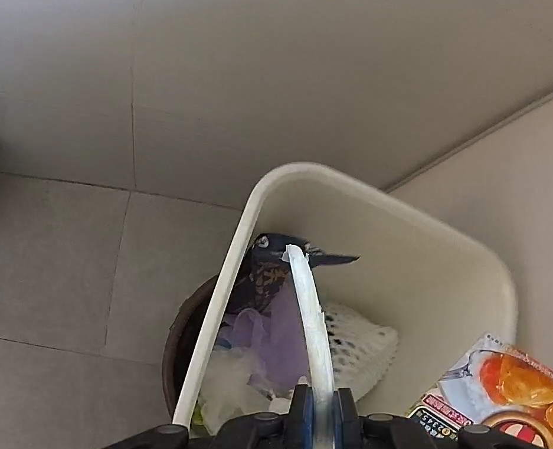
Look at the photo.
Ranking the spot at pixel (95,233) and the spot at pixel (194,21) by depth, the farther comes out as the spot at pixel (95,233).
Ranking the spot at pixel (102,157) and the spot at pixel (277,383) by depth, the farther comes out as the spot at pixel (102,157).
Ranking the spot at pixel (25,86) and the spot at pixel (401,437) by depth, the farther comes out as the spot at pixel (25,86).
The 3D distance between the spot at pixel (95,233) and the spot at pixel (222,399) comes to 440 mm.
The distance from the spot at pixel (277,383) to the spot at pixel (25,86) is 401 mm.
Along the camera's viewing axis, the spot at pixel (222,399) is 356 mm out.
The real-world distance between the spot at pixel (401,437) and the spot at pixel (102,157) is approximately 585 mm.
